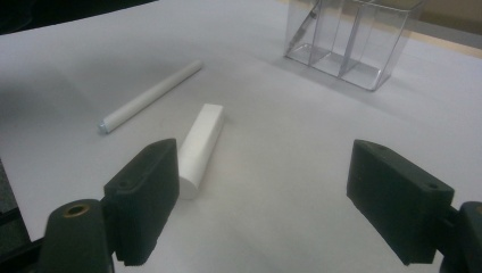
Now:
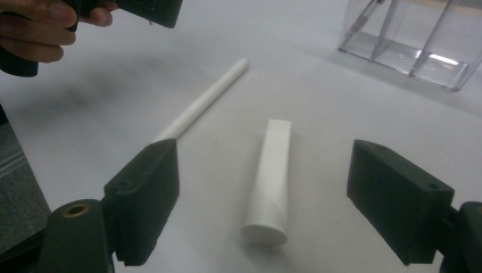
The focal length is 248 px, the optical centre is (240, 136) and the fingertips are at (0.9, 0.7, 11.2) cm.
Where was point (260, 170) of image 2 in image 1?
[187, 138]
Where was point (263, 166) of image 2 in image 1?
[190, 135]
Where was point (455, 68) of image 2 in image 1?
[374, 74]
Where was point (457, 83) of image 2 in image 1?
[374, 86]
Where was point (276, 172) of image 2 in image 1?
[200, 140]
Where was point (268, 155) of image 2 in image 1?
[196, 128]
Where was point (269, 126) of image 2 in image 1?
[203, 109]
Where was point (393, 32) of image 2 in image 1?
[330, 44]
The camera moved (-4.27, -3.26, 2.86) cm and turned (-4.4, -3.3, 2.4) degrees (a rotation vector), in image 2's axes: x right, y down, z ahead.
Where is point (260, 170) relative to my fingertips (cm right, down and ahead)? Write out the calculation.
In image 1: (187, 138)
Lens distortion: small
With the camera's turn undone = (187, 138) rotated by (4.4, 3.3, -2.4) degrees = (201, 121)
Parallax in x = 201 - 260 = -59 px
Pixels from centre = 201 - 240 = -39 px
Depth = (focal length · move right - pixels from centre · move ahead) / parallax = (248 · (-4.27) - (-39) · 2.86) / (-59) = (-1058.96 - (-111.54)) / (-59) = -947.42 / (-59) = 16.1 cm
Right of the camera = (x - centre x) · depth / focal length = (260 - 240) · 16.1 / 248 = 1.3 cm
Down from the camera = (y - centre y) · depth / focal length = (170 - 136) · 16.1 / 248 = 2.2 cm
Offset = (right, down, depth) - fingertips = (1.3, 2.2, 16.1) - (0.9, 0.7, 11.2) = (0.4, 1.5, 4.9) cm
Would the fingertips close on that exact spot? no
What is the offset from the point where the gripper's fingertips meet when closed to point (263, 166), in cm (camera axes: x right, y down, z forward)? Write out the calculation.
In image 1: (190, 135)
Lens distortion: small
With the camera's turn undone = (190, 135) rotated by (4.4, 3.3, -2.4) degrees = (204, 118)
Parallax in x = 204 - 263 = -59 px
Pixels from centre = 204 - 240 = -36 px
Depth = (focal length · move right - pixels from centre · move ahead) / parallax = (248 · (-4.27) - (-36) · 2.86) / (-59) = (-1058.96 - (-102.96)) / (-59) = -956 / (-59) = 16.2 cm
Right of the camera = (x - centre x) · depth / focal length = (263 - 240) · 16.2 / 248 = 1.5 cm
Down from the camera = (y - centre y) · depth / focal length = (166 - 136) · 16.2 / 248 = 2.0 cm
Offset = (right, down, depth) - fingertips = (1.5, 2.0, 16.2) - (0.9, 0.7, 11.2) = (0.6, 1.3, 5.0) cm
Would the fingertips close on that exact spot? no
